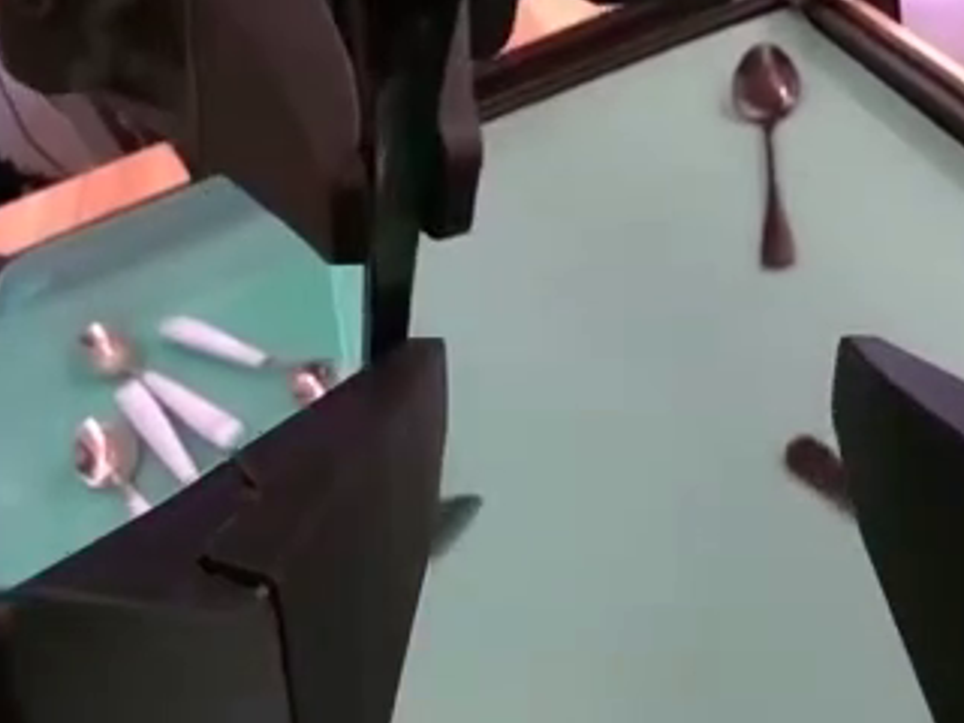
Tell me whether the spoon near column 402, row 79 is left or right of the end effector. Reply in plain English. Confirmed: left.
Measure how far the spoon near column 402, row 79 sits above or below the gripper's centerline in the wrist view. A rough figure will do. Reply in plain English. Just 35 mm up.
What distance is the spoon near column 402, row 79 from the camera at? A rough figure will do. Reply in plain English. About 97 mm.
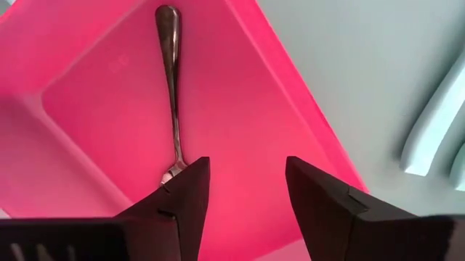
Tell me whether the dark metal spoon near column 172, row 80 is left or right of the end effector. Reply in plain English. Confirmed: left.
Measure how far the dark metal spoon near column 172, row 80 sits above or below the gripper's centerline in the wrist view. A rough figure will do. Reply in plain English. Just 30 mm up.
What distance is the pink tray near column 240, row 87 from the camera at? A rough figure will do. Reply in plain English. About 168 mm.
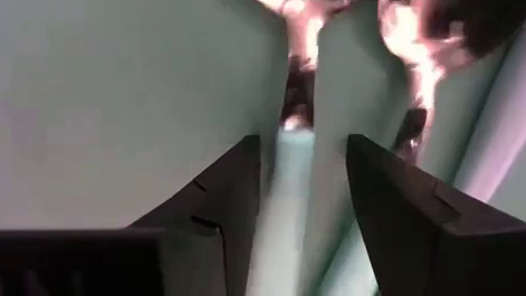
Measure how far the teal spoon near column 296, row 17 sits above or below the gripper's centerline in the wrist view. A rough figure will do. Reply in plain English. Just 41 mm up.
What distance is the teal spoon near column 296, row 17 from the camera at? A rough figure will do. Reply in plain English. About 95 mm.
